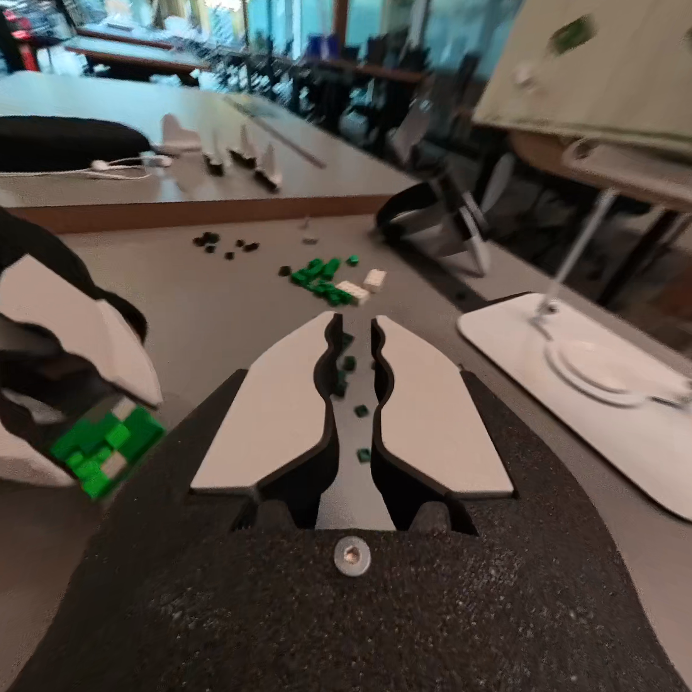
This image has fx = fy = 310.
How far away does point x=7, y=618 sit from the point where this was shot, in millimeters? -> Estimated at 138 millimeters.
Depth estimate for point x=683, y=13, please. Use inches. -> Depth: 6.5 inches.
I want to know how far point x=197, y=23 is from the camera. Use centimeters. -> It's about 489.6 centimeters away.
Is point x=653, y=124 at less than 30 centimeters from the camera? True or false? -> True.
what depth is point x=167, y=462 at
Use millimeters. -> About 69 millimeters.
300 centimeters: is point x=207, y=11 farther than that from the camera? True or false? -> True.
